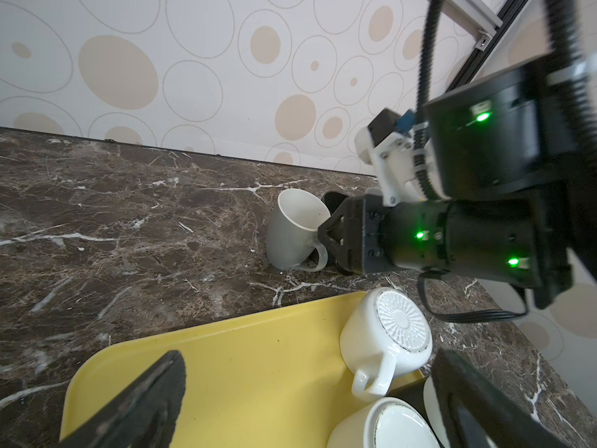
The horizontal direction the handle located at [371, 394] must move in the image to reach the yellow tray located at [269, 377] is left.
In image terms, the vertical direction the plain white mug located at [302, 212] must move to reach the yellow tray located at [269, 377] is down.
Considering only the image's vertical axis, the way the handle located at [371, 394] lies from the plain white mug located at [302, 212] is down.
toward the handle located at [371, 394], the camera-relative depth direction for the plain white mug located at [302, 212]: closer
